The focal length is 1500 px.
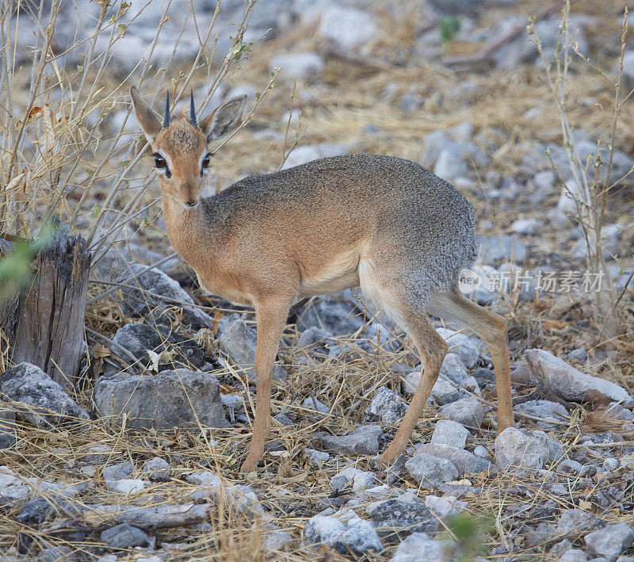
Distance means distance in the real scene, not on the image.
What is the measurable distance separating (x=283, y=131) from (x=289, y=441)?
12.0 metres

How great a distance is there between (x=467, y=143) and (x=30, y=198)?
960cm

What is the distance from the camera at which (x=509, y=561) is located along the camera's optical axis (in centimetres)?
657

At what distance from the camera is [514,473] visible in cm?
828

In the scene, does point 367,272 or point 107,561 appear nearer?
point 107,561

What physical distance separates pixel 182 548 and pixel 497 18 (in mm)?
21803

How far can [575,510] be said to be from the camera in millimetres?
7285

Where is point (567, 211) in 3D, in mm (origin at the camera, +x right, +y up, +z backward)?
(2586, 719, -15422)

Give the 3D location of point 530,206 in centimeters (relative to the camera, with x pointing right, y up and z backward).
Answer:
(242, 84, -1697)

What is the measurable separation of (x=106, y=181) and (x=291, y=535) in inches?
461

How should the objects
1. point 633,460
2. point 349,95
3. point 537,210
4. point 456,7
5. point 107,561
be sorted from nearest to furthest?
point 107,561, point 633,460, point 537,210, point 349,95, point 456,7

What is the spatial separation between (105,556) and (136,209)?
9.82 metres

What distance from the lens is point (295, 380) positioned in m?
10.5

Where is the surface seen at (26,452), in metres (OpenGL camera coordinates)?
(-1.60, -0.94, -8.22)

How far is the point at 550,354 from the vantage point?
1090cm

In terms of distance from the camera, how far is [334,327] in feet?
41.2

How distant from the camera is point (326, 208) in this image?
30.3ft

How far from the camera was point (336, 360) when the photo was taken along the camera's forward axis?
10.9 meters

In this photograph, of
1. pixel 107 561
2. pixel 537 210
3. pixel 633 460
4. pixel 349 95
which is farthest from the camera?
pixel 349 95

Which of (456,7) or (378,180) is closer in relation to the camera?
(378,180)

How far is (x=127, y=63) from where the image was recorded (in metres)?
24.2

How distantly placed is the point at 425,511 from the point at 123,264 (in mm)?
5491

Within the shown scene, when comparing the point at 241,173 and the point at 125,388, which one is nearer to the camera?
the point at 125,388
